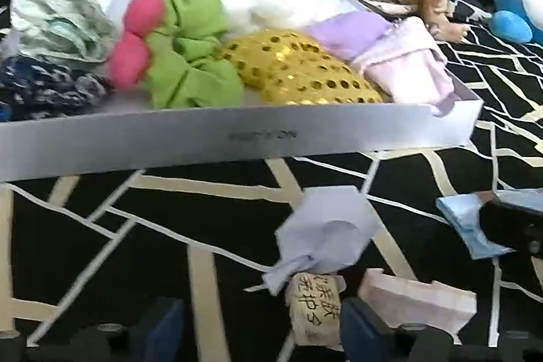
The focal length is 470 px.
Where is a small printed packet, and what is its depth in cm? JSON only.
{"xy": [317, 308], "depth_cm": 17.2}
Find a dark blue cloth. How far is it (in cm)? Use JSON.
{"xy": [35, 92], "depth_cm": 22.3}
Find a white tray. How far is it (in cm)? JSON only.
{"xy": [223, 141], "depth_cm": 24.2}
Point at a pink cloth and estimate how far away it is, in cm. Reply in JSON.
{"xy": [405, 60], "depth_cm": 29.3}
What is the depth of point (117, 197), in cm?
22.3
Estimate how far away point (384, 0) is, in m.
0.502
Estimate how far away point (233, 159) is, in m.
0.253
